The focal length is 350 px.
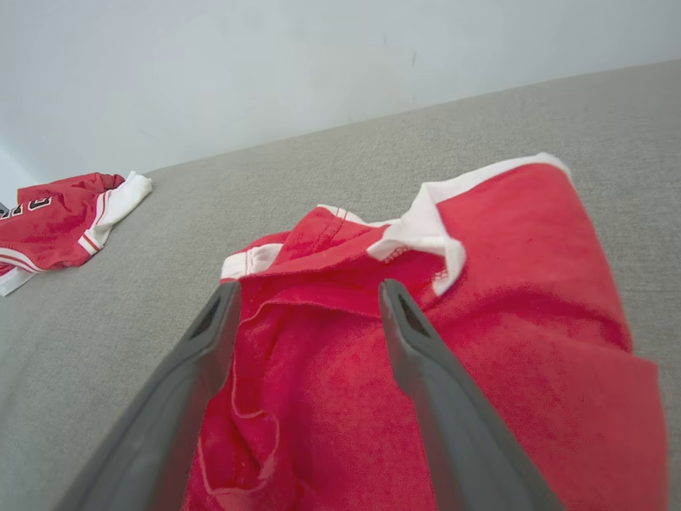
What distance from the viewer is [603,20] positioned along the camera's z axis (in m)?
0.41

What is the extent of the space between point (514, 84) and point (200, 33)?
0.48 metres

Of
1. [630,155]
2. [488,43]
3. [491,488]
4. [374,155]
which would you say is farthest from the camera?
[488,43]

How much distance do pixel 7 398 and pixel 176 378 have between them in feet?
1.08

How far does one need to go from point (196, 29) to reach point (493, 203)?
24.11 inches

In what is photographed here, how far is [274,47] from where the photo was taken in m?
0.55

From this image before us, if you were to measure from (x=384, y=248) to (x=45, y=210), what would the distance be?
0.48 metres

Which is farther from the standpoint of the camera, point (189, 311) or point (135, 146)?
point (135, 146)

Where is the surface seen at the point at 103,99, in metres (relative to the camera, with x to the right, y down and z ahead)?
(-0.501, -0.331, 0.720)

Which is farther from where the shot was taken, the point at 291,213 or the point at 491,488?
the point at 291,213

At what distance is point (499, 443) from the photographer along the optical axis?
0.195 feet

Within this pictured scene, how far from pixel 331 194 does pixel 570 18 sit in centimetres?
38.4

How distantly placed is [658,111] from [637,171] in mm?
73

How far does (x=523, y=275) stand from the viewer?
0.13 meters

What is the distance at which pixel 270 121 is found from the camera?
0.64 meters

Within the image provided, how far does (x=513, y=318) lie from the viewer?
12.6 cm

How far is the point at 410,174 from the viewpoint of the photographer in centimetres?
26.7

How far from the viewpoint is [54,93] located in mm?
749

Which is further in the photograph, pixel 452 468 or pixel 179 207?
pixel 179 207

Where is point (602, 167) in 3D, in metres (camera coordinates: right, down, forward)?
(0.151, -0.050, 0.207)

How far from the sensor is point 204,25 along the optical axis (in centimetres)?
55.6

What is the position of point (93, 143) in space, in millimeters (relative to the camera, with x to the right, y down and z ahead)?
(-604, -274, 823)

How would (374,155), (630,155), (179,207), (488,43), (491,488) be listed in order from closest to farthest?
(491,488) → (630,155) → (374,155) → (179,207) → (488,43)
